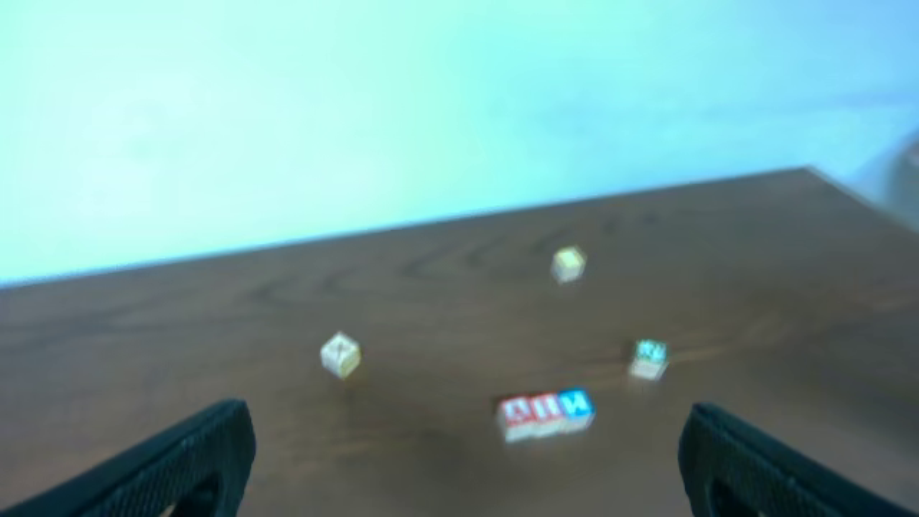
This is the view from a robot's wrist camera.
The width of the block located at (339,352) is 4.1 centimetres.
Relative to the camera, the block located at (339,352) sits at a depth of 50.5 centimetres.
